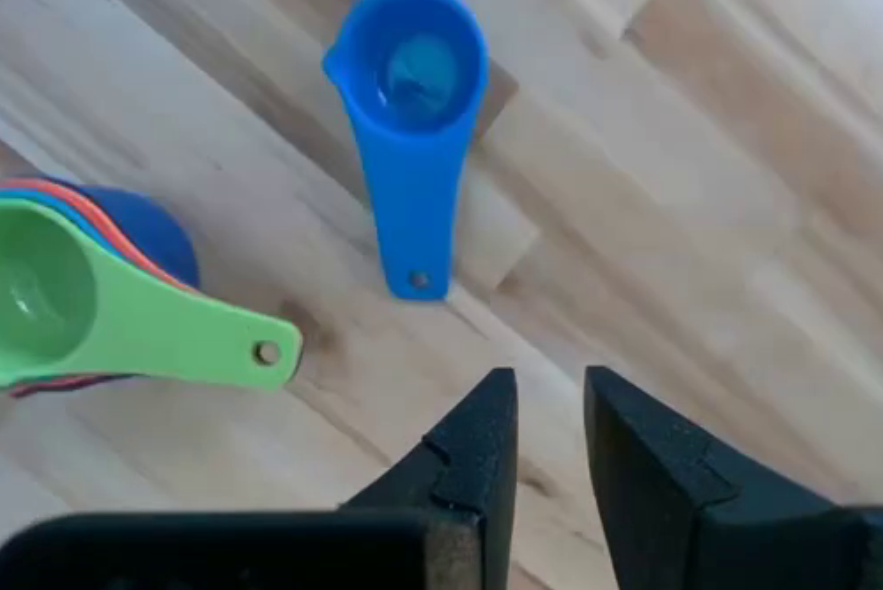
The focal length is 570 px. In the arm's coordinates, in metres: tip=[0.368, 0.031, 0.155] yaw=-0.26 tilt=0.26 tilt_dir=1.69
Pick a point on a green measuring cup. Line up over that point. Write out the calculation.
Green measuring cup: at (43, 305)
Spot straight below the gripper: (556, 292)
Error right in the picture ≈ -0.217 m
Error up in the picture ≈ -0.003 m
Picture right, in the arm's axes = (cos(yaw), sin(yaw)) = (cos(-0.26), sin(-0.26)) = (0.966, -0.257)
Picture up, in the arm's axes = (-sin(yaw), cos(yaw)) = (0.257, 0.966)
Move = error right × picture right + error up × picture up = -0.217 × (0.966, -0.257) + (-0.003) × (0.257, 0.966) = (-0.210, 0.053) m
Goal = tip + move = (0.368, 0.031) + (-0.210, 0.053) = (0.158, 0.084) m
Distance to move = √((-0.210)² + 0.053²) = 0.217 m
Lined up to begin with (within 0.02 m)? 0.217 ≥ 0.02, so no
